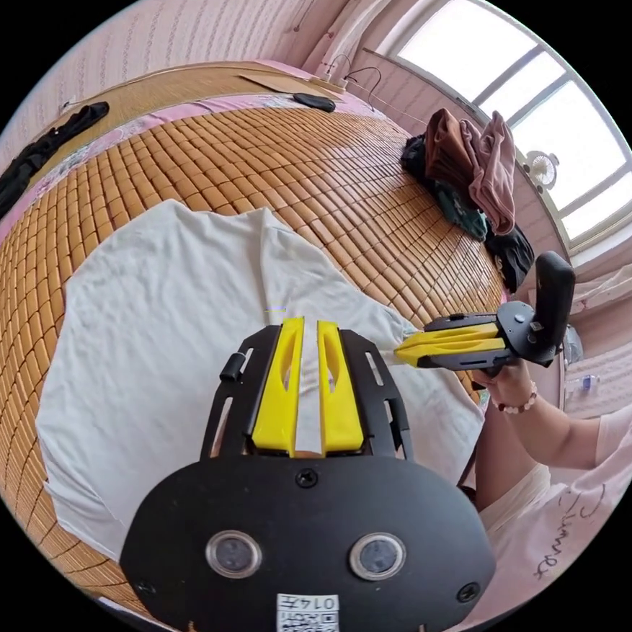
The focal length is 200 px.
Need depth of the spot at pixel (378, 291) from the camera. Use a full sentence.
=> The camera's distance to the spot at pixel (378, 291) comes out to 10.4 inches.
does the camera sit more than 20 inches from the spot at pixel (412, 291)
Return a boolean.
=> false
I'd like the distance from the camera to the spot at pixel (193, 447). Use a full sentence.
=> In this image, the depth of the spot at pixel (193, 447) is roughly 5.2 inches.
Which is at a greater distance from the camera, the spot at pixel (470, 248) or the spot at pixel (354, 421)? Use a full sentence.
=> Of the two, the spot at pixel (470, 248) and the spot at pixel (354, 421), the farther is the spot at pixel (470, 248).
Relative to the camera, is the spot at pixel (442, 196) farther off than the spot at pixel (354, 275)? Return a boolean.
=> true
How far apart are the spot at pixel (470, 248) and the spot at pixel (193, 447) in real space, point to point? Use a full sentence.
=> In the real scene, the spot at pixel (470, 248) and the spot at pixel (193, 447) are separated by 27.7 inches, point to point.
